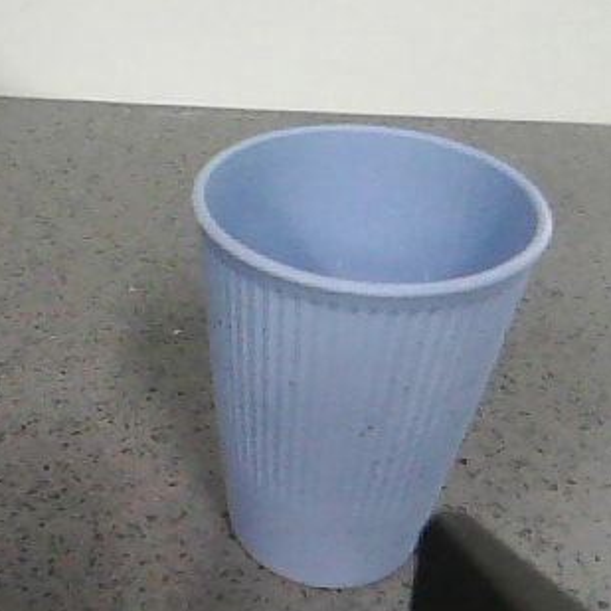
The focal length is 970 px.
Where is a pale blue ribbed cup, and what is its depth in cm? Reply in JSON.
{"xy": [372, 254], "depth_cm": 26.6}
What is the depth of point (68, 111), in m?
0.521
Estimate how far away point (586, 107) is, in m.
0.513
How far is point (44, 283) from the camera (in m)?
0.390
